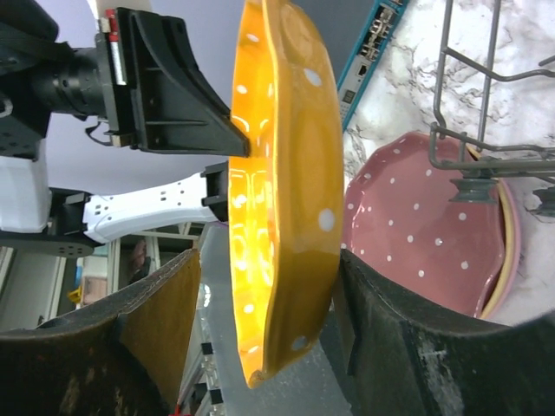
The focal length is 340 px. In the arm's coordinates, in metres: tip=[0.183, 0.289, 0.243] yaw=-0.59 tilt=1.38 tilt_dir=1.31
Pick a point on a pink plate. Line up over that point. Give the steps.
Pink plate: pixel (436, 246)
Going straight down, the gripper lands at: (497, 277)
Error right in the image ≈ -0.051 m
Error up in the image ≈ 0.033 m
Image right, in the arm's axes = (cos(yaw), sin(yaw)) = (cos(-0.59), sin(-0.59)) = (0.831, -0.556)
Image up, in the arm's axes = (-sin(yaw), cos(yaw)) = (0.556, 0.831)
Move = error right · image right + error up · image up = -0.051 · (0.831, -0.556) + 0.033 · (0.556, 0.831) = (-0.024, 0.056) m
Target = tip + move = (0.183, 0.289) + (-0.024, 0.056) = (0.159, 0.345) m
Length of the move = √((-0.024)² + 0.056²) = 0.061 m
Lined up before the move (within 0.02 m)? 0.061 ≥ 0.02, so no
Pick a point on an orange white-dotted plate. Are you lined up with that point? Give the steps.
Orange white-dotted plate: pixel (286, 188)
Going straight down, the gripper lands at: (497, 277)
Error right in the image ≈ 0.054 m (measured in the arm's xy plane; from this camera angle, the point appears left of the landing spot)
Error up in the image ≈ 0.008 m
Image right, in the arm's axes = (cos(yaw), sin(yaw)) = (cos(-0.59), sin(-0.59)) = (0.831, -0.556)
Image up, in the arm's axes = (-sin(yaw), cos(yaw)) = (0.556, 0.831)
Move = error right · image right + error up · image up = 0.054 · (0.831, -0.556) + 0.008 · (0.556, 0.831) = (0.049, -0.023) m
Target = tip + move = (0.183, 0.289) + (0.049, -0.023) = (0.232, 0.266) m
Length of the move = √(0.049² + (-0.023)²) = 0.054 m
Lined up (within 0.02 m)? 0.054 ≥ 0.02, so no
